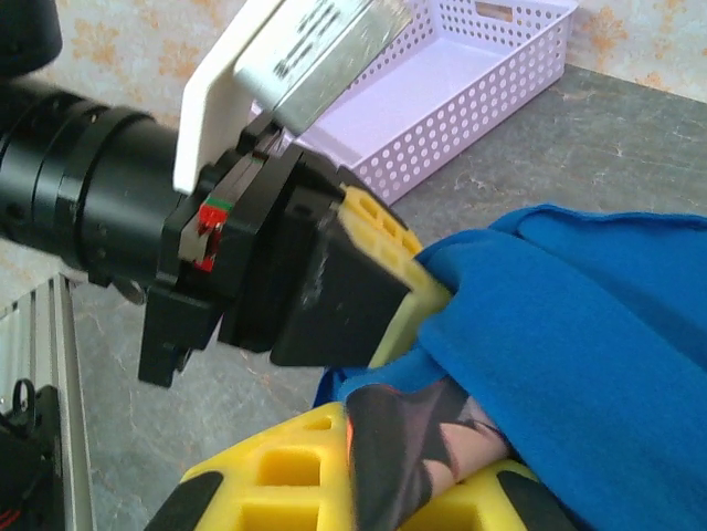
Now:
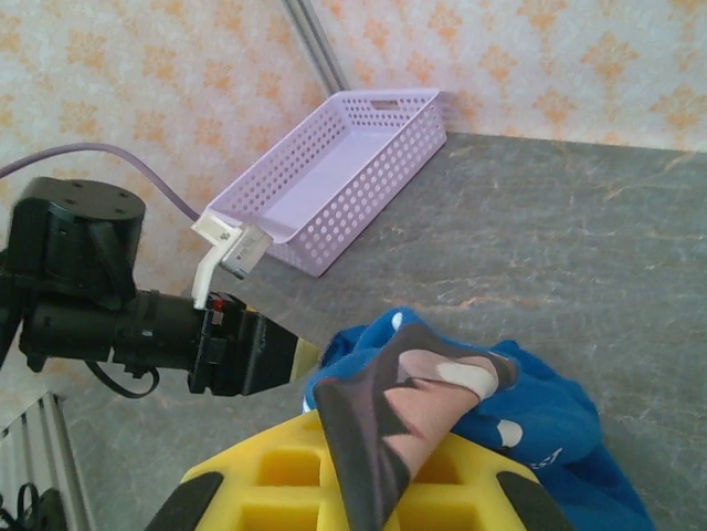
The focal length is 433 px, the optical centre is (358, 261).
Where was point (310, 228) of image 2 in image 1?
[375, 161]
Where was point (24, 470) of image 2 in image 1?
[27, 355]
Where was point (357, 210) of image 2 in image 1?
[434, 147]
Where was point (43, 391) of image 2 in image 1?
[55, 271]
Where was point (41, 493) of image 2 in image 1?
[38, 389]
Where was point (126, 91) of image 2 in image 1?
out of view
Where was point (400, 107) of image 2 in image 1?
[513, 18]
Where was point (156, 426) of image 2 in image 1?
hidden
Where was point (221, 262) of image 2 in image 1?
moved
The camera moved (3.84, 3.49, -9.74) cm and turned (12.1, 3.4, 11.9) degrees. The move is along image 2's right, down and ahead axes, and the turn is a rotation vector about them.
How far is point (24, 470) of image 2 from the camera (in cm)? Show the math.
Match in image 1: (27, 355)
Lens distortion: small
Corrected for the turn = (27, 355) rotated by (-12.1, -3.4, -11.9) degrees = (-9, 546)
Parallax in y = 546 - 470 = 76 px
Pixels from centre = 546 - 261 = 285 px
Depth = (focal length * move down - pixels from centre * move ahead) / parallax = (433 * 3.49 - 285 * (-9.74)) / 76 = (1511.17 - (-2775.9)) / 76 = 4287.07 / 76 = 56.4 cm
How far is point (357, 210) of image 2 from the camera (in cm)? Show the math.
Match in image 1: (434, 147)
Lens distortion: small
Corrected for the turn = (434, 147) rotated by (-12.1, -3.4, -11.9) degrees = (391, 231)
Parallax in x = 391 - 357 = 34 px
Pixels from centre = 391 - 358 = 33 px
Depth = (focal length * move right - pixels from centre * move ahead) / parallax = (433 * 3.84 - 33 * (-9.74)) / 34 = (1662.72 - (-321.42)) / 34 = 1984.14 / 34 = 58.4 cm
